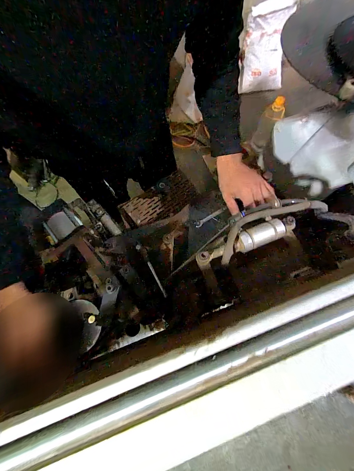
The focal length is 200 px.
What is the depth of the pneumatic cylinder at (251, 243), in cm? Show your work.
Edges: (197, 264), (295, 220)
Real size ≈ 19.1 cm
Size in the image = √((295 - 197)² + (264 - 220)²) = 107 px
Distance = focal length · real size / size in the image = 200 · 19.1 / 107 = 35.7 cm
